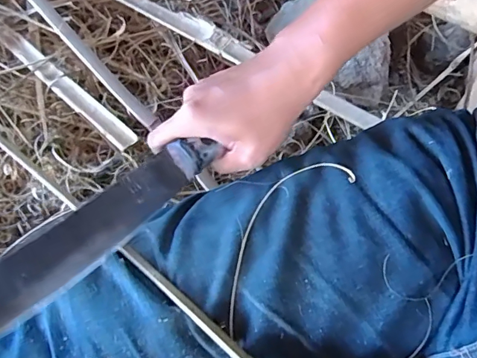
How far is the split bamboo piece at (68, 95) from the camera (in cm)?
49.1
